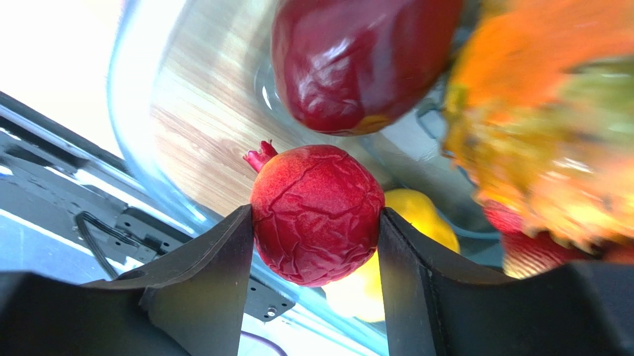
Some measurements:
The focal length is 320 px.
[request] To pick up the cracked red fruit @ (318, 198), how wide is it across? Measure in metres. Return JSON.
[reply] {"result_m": 0.057}
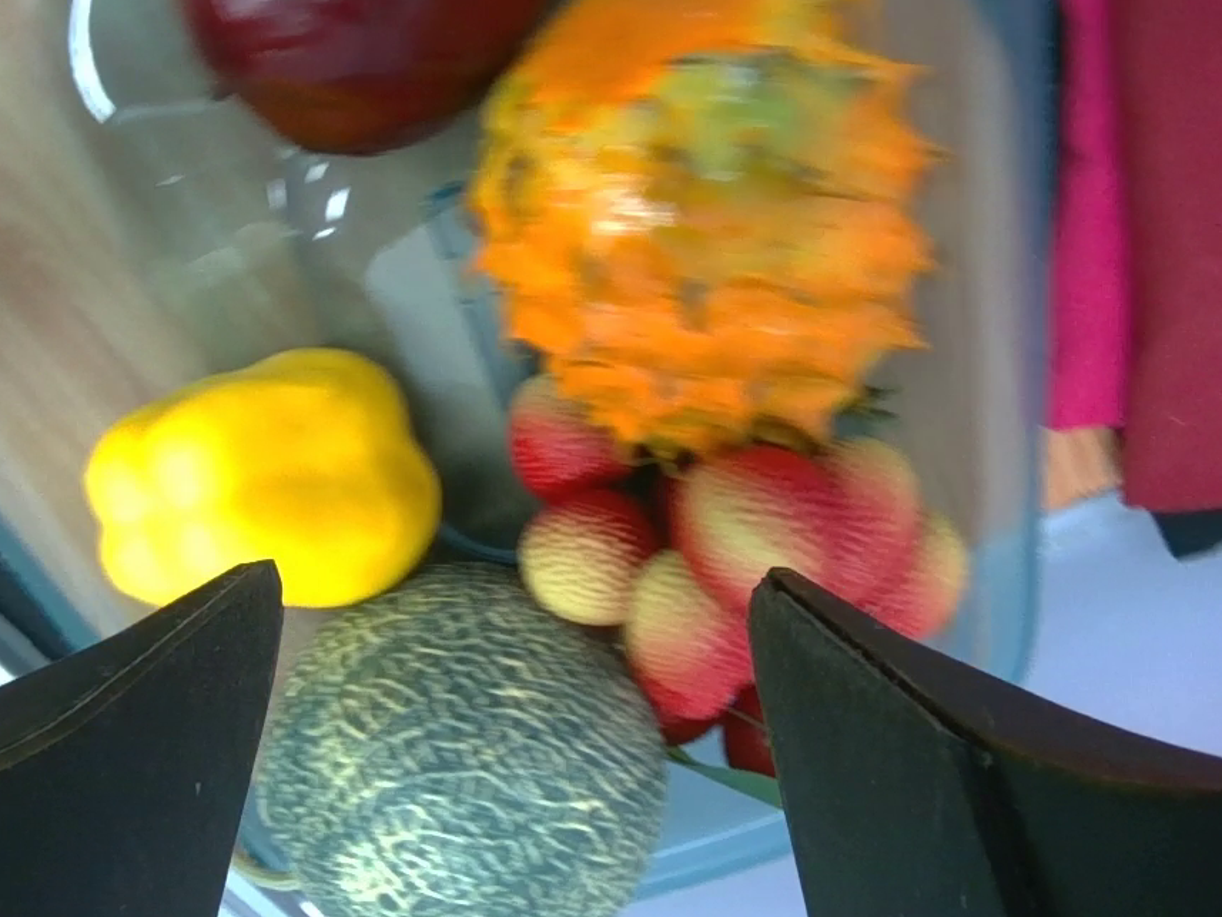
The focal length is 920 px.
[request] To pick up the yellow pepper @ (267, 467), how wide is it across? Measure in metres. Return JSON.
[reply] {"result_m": 0.061}
